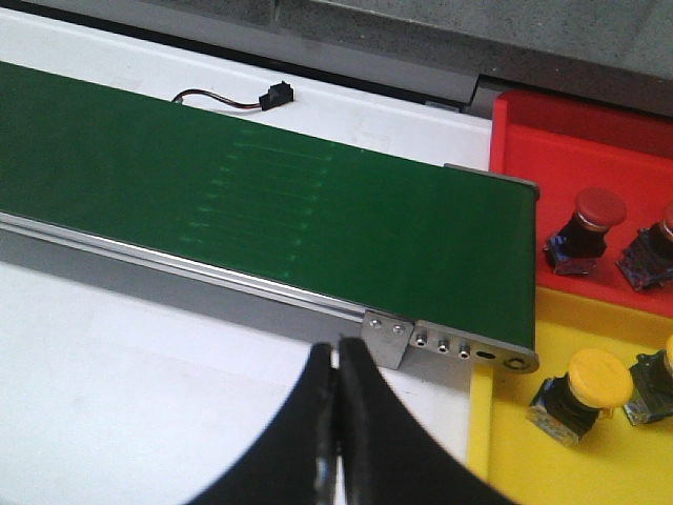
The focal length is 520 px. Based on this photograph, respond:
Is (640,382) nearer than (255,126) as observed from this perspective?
Yes

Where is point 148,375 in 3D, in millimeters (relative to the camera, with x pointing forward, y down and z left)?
(371, 96, 131)

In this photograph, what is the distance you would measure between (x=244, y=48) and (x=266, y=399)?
0.415 metres

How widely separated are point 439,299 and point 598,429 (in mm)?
152

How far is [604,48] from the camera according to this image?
1.669 ft

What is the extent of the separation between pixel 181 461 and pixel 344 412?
11.40 inches

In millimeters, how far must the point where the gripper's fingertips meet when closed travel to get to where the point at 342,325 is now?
294

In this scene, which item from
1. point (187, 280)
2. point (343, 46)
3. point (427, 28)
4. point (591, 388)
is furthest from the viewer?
point (343, 46)

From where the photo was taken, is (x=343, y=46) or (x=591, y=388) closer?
(x=591, y=388)

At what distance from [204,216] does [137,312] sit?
0.319 feet

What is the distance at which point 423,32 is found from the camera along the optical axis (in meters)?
0.516

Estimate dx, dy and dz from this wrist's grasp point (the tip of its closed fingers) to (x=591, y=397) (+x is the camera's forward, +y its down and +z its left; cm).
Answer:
(18.9, 6.0, -14.8)

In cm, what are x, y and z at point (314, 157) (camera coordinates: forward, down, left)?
(41.9, -6.7, 1.4)

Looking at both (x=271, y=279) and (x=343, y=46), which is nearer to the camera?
(x=271, y=279)

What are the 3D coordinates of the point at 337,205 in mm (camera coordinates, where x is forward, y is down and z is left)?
(389, -26, -3)

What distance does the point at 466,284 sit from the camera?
35.6 cm

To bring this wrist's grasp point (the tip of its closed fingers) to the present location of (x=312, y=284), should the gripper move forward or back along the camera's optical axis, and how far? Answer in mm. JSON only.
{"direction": "forward", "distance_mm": 229}

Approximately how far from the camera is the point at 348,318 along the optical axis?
1.145 ft

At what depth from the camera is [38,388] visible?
36.0cm

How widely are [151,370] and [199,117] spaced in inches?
8.17

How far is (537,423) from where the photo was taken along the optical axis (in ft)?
1.191

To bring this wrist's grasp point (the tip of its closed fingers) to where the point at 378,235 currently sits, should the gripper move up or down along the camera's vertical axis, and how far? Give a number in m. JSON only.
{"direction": "up", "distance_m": 0.036}

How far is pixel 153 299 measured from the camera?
16.11 inches

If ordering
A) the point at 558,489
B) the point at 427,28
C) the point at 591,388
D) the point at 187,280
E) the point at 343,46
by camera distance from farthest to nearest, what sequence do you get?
the point at 343,46 > the point at 427,28 > the point at 187,280 > the point at 558,489 > the point at 591,388

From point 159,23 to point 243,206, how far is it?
1.142 ft

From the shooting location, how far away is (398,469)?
2.63 inches

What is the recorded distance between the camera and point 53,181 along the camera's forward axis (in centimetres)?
38.2
